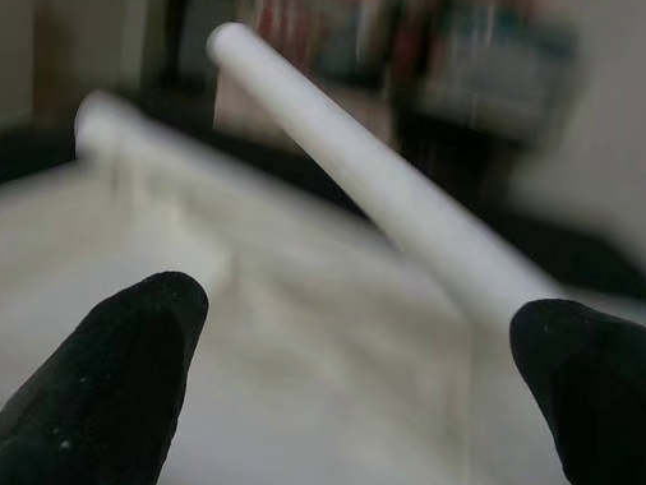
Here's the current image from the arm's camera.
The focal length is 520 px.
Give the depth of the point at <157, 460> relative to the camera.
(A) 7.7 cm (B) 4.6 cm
A
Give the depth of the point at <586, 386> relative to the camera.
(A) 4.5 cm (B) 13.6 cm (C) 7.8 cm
C
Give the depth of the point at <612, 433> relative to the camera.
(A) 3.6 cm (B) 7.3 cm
B
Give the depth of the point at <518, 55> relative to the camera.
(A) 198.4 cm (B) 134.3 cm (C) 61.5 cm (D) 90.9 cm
D
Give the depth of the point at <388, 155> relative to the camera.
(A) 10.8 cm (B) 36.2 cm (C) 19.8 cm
C
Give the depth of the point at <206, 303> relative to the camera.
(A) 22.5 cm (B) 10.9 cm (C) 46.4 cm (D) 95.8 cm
B
